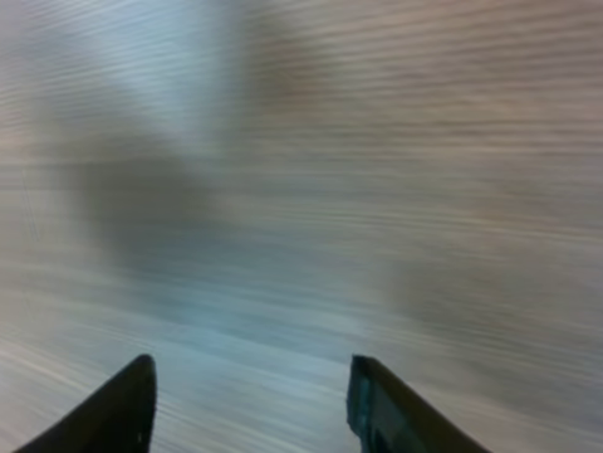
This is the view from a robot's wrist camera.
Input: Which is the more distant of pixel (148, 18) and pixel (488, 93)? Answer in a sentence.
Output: When pixel (148, 18) and pixel (488, 93) are compared by camera distance, the farther is pixel (148, 18).
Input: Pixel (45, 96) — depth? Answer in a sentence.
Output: Pixel (45, 96) is at a depth of 189 mm.
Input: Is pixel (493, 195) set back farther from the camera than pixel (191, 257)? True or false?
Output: false
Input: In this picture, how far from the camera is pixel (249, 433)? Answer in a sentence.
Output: The depth of pixel (249, 433) is 190 mm.
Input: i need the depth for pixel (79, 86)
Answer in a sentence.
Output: The distance between the lens and pixel (79, 86) is 178 mm.
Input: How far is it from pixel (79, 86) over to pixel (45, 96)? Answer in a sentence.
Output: The distance separating pixel (79, 86) and pixel (45, 96) is roughly 26 mm.
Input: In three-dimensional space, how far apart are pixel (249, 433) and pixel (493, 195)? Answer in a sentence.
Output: Measured in 3D, the distance from pixel (249, 433) to pixel (493, 195) is 149 mm.
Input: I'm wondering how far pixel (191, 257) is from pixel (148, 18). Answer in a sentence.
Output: The distance from pixel (148, 18) to pixel (191, 257) is 99 mm.
